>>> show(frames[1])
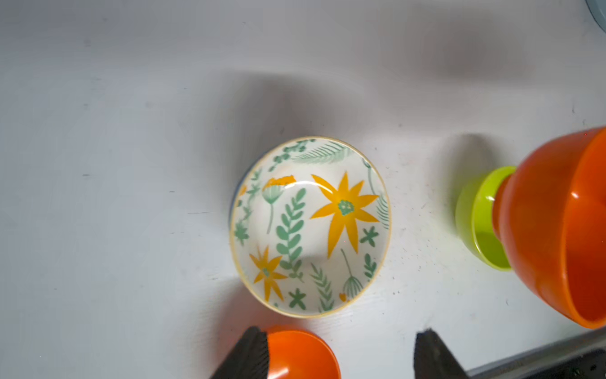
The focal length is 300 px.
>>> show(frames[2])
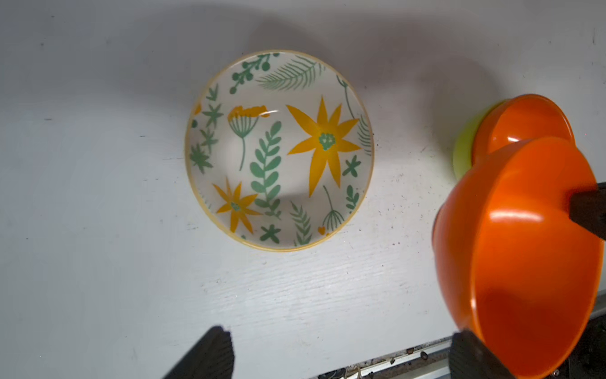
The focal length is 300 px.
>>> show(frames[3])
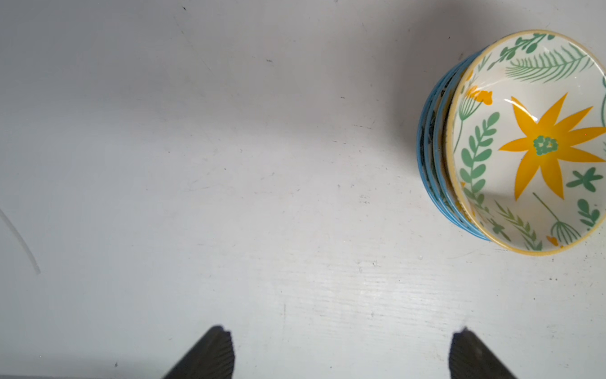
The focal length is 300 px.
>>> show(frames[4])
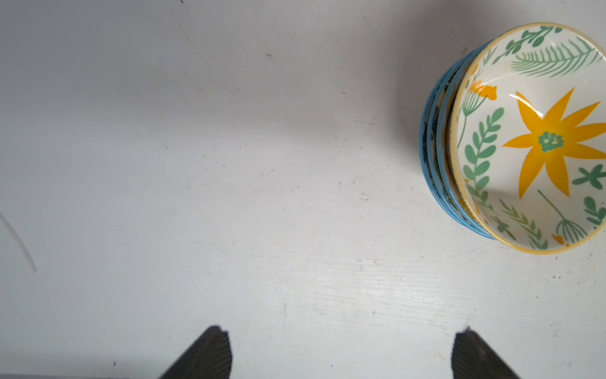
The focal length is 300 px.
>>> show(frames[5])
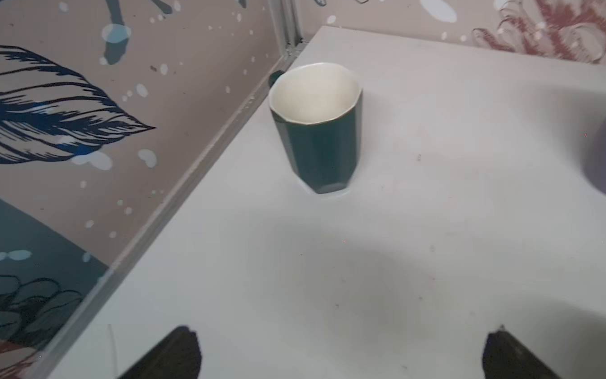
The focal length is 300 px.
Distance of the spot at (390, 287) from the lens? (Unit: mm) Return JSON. {"result_mm": 269}
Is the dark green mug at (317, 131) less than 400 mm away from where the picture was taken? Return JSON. {"result": true}
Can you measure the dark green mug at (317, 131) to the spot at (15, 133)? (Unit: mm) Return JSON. {"result_mm": 255}
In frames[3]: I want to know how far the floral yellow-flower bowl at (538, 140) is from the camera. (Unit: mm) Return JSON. {"result_mm": 196}
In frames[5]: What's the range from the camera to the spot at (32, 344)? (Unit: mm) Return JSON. {"result_mm": 339}
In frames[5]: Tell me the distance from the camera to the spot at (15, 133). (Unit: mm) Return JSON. {"result_mm": 289}
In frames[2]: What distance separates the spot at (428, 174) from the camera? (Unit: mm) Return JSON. {"result_mm": 320}
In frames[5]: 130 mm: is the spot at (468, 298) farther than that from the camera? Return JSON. {"result": true}
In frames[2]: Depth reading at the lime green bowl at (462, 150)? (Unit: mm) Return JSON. {"result_mm": 284}
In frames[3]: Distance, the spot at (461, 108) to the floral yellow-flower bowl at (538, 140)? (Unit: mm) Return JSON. {"result_mm": 65}
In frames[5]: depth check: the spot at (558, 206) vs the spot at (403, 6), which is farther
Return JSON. {"result": "spot at (403, 6)"}
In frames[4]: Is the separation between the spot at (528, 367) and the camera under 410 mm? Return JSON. {"result": true}
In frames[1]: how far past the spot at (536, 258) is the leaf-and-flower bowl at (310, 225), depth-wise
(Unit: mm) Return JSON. {"result_mm": 110}
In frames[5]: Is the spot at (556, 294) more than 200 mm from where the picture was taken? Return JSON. {"result": true}
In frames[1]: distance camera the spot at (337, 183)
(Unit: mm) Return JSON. {"result_mm": 261}
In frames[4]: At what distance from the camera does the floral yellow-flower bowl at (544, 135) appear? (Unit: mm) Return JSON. {"result_mm": 191}
